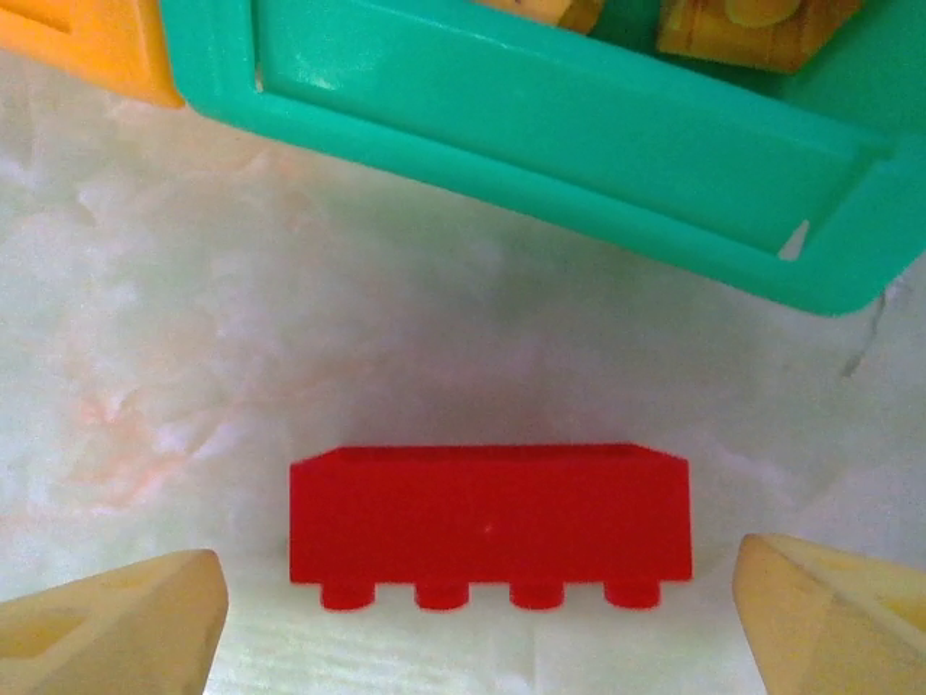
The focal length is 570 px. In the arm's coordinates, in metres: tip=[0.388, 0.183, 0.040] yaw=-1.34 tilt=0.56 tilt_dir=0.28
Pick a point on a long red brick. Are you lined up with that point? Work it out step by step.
Long red brick: at (489, 514)
Where the gripper would land: (477, 569)
Gap right in the image ≈ 0.002 m
Gap up in the image ≈ 0.010 m
Image right, in the arm's axes = (cos(yaw), sin(yaw)) = (cos(-1.34), sin(-1.34)) = (0.229, -0.973)
Image up, in the arm's axes = (-sin(yaw), cos(yaw)) = (0.973, 0.229)
Move = gap right × image right + gap up × image up = 0.002 × (0.229, -0.973) + 0.010 × (0.973, 0.229) = (0.010, 0.000) m
Goal = tip + move = (0.388, 0.183) + (0.010, 0.000) = (0.398, 0.183) m
Distance to move = √(0.010² + 0.000²) = 0.010 m
Lined up (within 0.02 m)? 0.010 < 0.02, so yes
